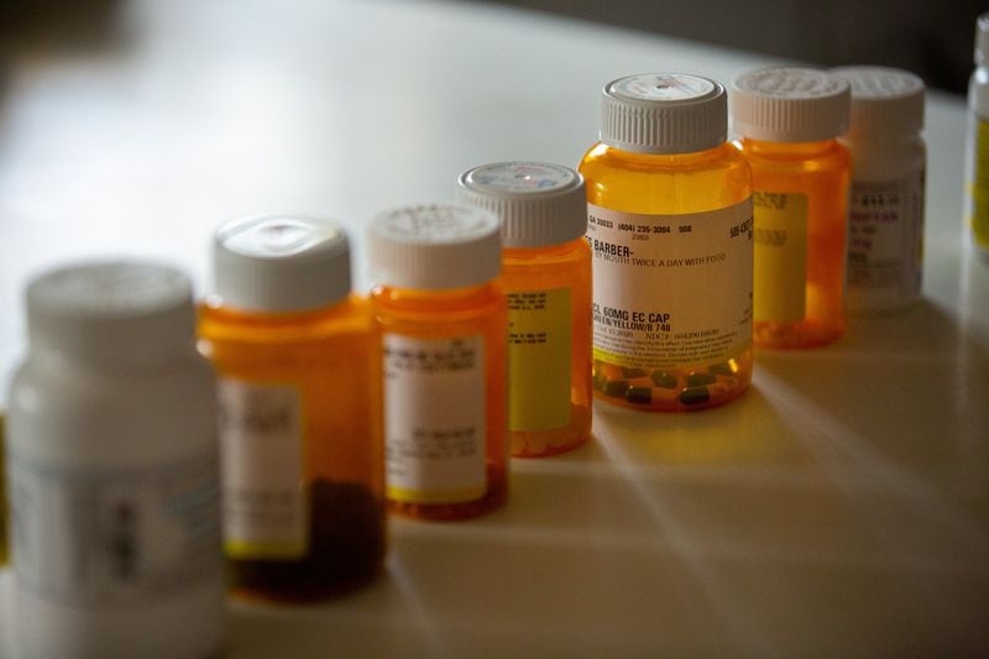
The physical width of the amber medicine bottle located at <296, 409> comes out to 4.0 centimeters.
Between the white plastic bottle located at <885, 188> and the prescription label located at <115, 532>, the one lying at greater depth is the white plastic bottle.
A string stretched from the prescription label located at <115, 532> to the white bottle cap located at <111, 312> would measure 5.2 centimeters.
